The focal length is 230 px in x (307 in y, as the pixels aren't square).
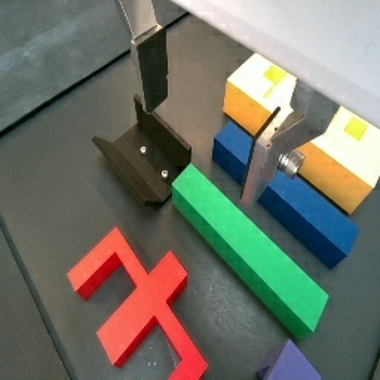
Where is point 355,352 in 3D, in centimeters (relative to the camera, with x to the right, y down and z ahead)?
(18.6, 13.4, 25.3)

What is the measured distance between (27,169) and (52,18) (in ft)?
0.71

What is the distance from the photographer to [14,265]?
10.99 inches

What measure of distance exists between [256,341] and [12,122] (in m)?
0.45

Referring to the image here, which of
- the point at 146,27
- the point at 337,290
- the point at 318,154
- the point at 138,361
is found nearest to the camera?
the point at 146,27

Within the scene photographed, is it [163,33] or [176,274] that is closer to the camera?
[163,33]

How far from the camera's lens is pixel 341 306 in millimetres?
273

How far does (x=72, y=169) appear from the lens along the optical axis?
1.166 feet

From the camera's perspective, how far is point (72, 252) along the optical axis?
11.74 inches

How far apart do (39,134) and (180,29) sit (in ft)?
1.14

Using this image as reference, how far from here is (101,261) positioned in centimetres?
26.3

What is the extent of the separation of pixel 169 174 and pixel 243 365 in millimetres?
207

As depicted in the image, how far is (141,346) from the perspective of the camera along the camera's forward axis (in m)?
0.25

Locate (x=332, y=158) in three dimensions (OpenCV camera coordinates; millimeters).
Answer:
(194, -31, 301)

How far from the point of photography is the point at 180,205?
12.34 inches

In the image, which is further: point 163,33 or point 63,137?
point 63,137

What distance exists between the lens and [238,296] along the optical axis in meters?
0.28

